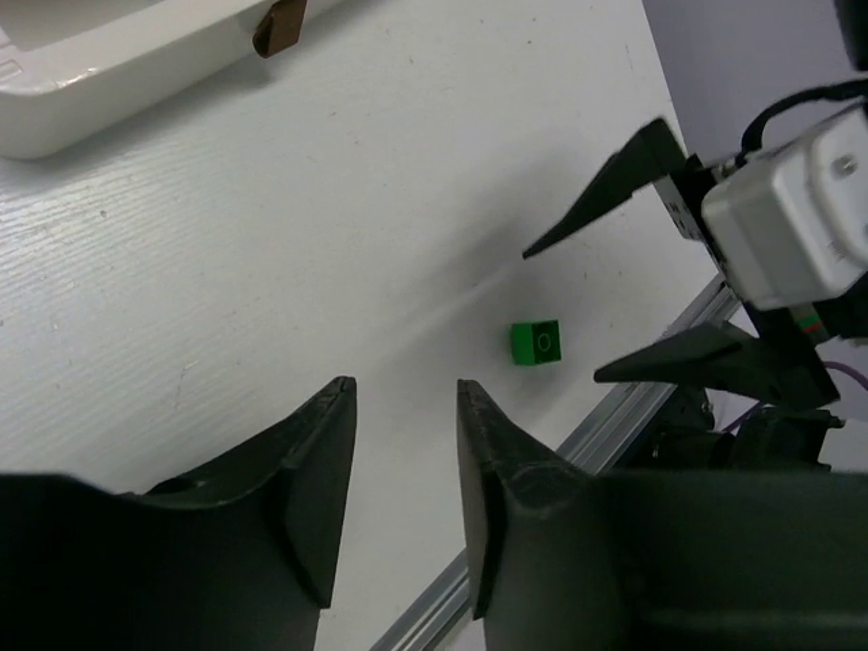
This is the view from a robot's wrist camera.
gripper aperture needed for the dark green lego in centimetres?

Approx. 3.8 centimeters

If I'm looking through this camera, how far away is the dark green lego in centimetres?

Approx. 39.6 centimeters

